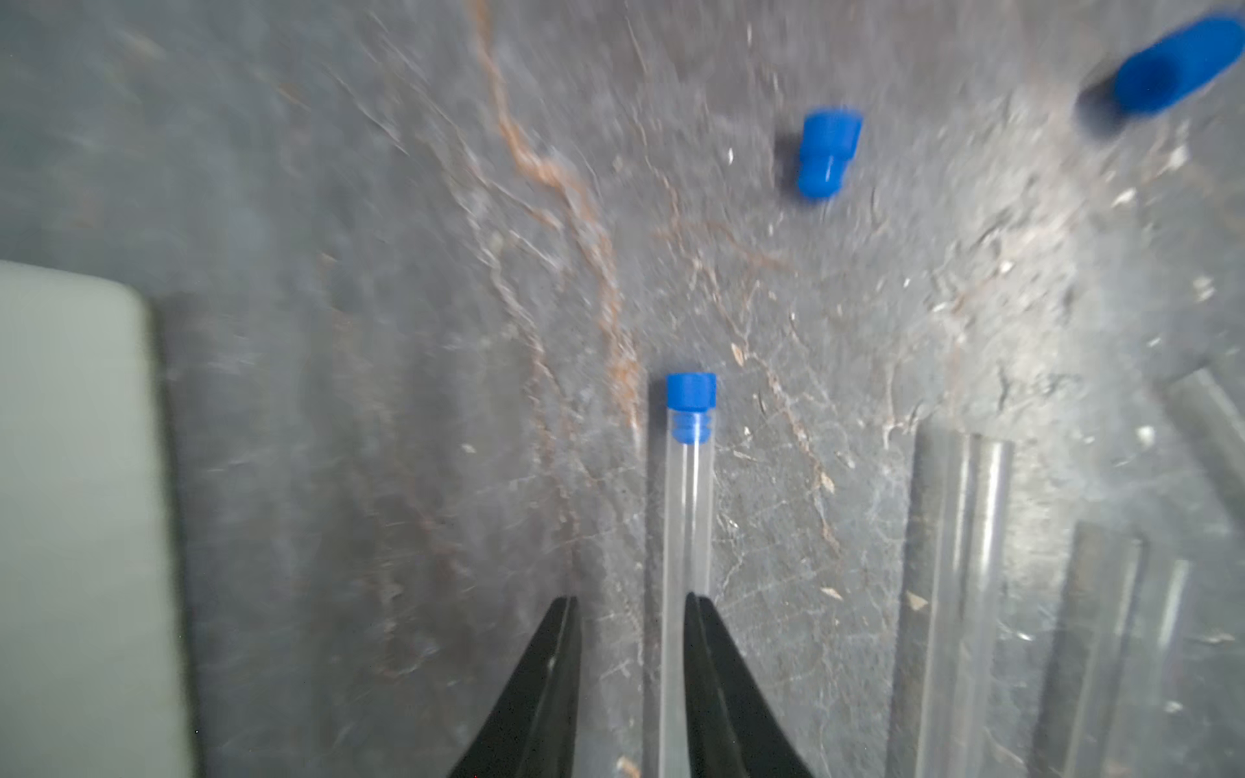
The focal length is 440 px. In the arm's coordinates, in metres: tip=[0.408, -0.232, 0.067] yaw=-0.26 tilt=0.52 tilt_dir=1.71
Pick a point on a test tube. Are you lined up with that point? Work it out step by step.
Test tube: pixel (689, 387)
Going straight down, the gripper lands at: (664, 536)
Gap right in the picture ≈ 0.009 m
Gap up in the picture ≈ 0.048 m
Picture right, in the arm's axes = (cos(yaw), sin(yaw)) = (cos(-0.26), sin(-0.26)) = (0.966, -0.257)
Picture up, in the arm's axes = (-sin(yaw), cos(yaw)) = (0.257, 0.966)
Move = gap right × picture right + gap up × picture up = 0.009 × (0.966, -0.257) + 0.048 × (0.257, 0.966) = (0.021, 0.044) m
New position = tip + move = (0.408, -0.232) + (0.021, 0.044) = (0.429, -0.188) m
Length of the move = √(0.021² + 0.044²) = 0.049 m
Lined up (within 0.02 m)? 0.049 ≥ 0.02, so no
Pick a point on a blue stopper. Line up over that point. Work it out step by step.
Blue stopper: pixel (832, 125)
Going straight down, the gripper lands at: (664, 536)
Gap right in the picture ≈ 0.051 m
Gap up in the picture ≈ 0.118 m
Picture right, in the arm's axes = (cos(yaw), sin(yaw)) = (cos(-0.26), sin(-0.26)) = (0.966, -0.257)
Picture up, in the arm's axes = (-sin(yaw), cos(yaw)) = (0.257, 0.966)
Move = gap right × picture right + gap up × picture up = 0.051 × (0.966, -0.257) + 0.118 × (0.257, 0.966) = (0.080, 0.101) m
New position = tip + move = (0.408, -0.232) + (0.080, 0.101) = (0.488, -0.131) m
Length of the move = √(0.080² + 0.101²) = 0.129 m
Already lined up (within 0.02 m)? 0.129 ≥ 0.02, so no
